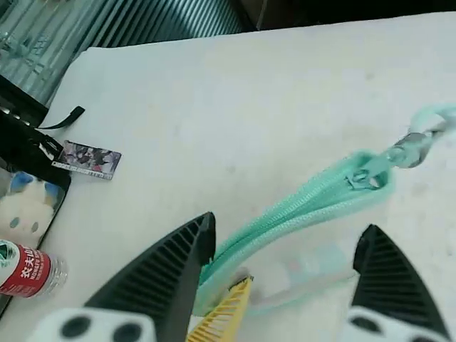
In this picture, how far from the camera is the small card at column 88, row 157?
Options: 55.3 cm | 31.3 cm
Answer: 55.3 cm
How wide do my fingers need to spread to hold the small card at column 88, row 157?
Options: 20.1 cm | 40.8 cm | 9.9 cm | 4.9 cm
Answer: 4.9 cm
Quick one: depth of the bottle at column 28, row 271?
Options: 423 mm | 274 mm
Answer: 423 mm
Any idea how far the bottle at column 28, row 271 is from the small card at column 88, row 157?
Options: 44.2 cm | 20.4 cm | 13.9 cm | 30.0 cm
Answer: 20.4 cm
